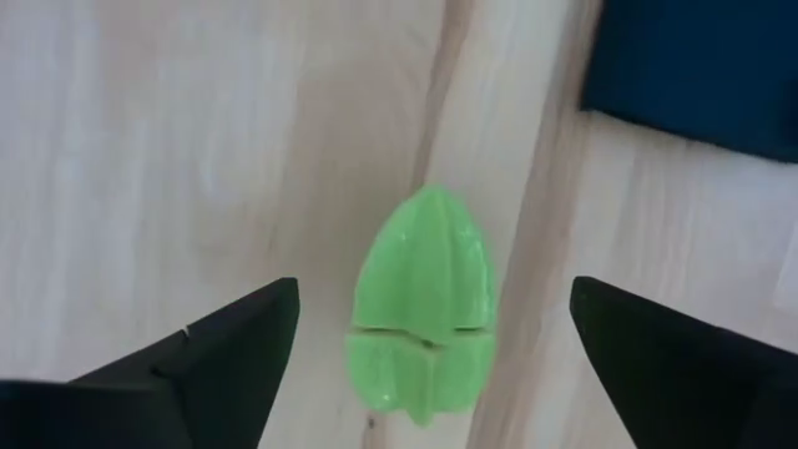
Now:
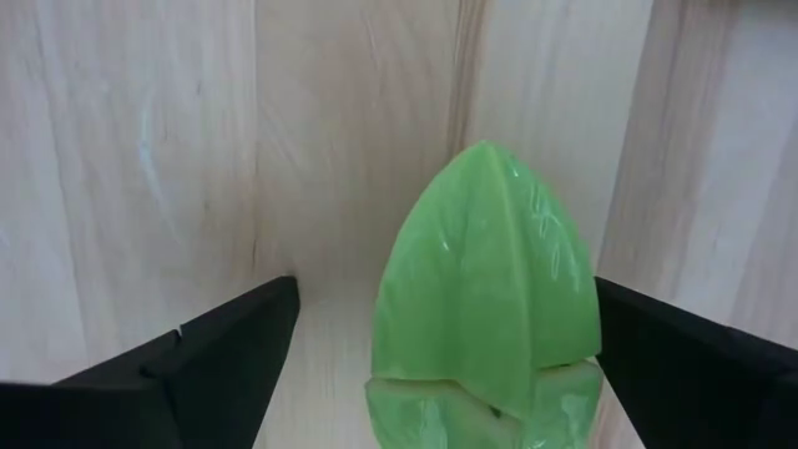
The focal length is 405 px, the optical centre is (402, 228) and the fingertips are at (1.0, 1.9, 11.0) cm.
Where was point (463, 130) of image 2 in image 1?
[422, 174]
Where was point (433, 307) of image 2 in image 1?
[390, 279]
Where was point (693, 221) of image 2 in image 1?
[568, 250]
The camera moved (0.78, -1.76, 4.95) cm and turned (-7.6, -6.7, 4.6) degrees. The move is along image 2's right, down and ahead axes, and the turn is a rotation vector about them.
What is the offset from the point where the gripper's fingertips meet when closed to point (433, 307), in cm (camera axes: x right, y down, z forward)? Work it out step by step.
Match in image 1: (390, 279)
Lens distortion: small
Corrected for the turn = (390, 279) rotated by (7.6, 6.7, -4.6) degrees = (439, 224)
Shift in y = 224 - 307 = -83 px
Pixels from centre = 224 - 228 = -4 px
Depth = (focal length * move down - pixels from centre * move ahead) / shift = (405 * (-1.76) - (-4) * 4.95) / (-83) = (-712.8 - (-19.8)) / (-83) = -693 / (-83) = 8.3 cm
Right of the camera = (x - centre x) * depth / focal length = (433 - 402) * 8.3 / 405 = 0.6 cm
Down from the camera = (y - centre y) * depth / focal length = (307 - 228) * 8.3 / 405 = 1.6 cm
Offset = (right, down, depth) - fingertips = (0.6, 1.6, 8.3) - (1.0, 1.9, 11.0) = (-0.4, -0.3, -2.7) cm
If I closed now, would that point be between the fingertips? maybe
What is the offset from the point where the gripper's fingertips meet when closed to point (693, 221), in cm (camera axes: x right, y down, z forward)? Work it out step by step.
Match in image 1: (568, 250)
Lens distortion: small
Corrected for the turn = (568, 250) rotated by (7.6, 6.7, -4.6) degrees = (626, 180)
Shift in x = 626 - 693 = -67 px
Pixels from centre = 626 - 402 = 224 px
Depth = (focal length * move right - pixels from centre * move ahead) / shift = (405 * 0.78 - 224 * 4.95) / (-67) = (315.9 - 1108.8) / (-67) = -792.9 / (-67) = 11.8 cm
Right of the camera = (x - centre x) * depth / focal length = (693 - 402) * 11.8 / 405 = 8.5 cm
Down from the camera = (y - centre y) * depth / focal length = (221 - 228) * 11.8 / 405 = -0.2 cm
Offset = (right, down, depth) - fingertips = (8.5, -0.2, 11.8) - (1.0, 1.9, 11.0) = (7.5, -2.1, 0.8) cm
If I closed now, would that point be between the fingertips? no
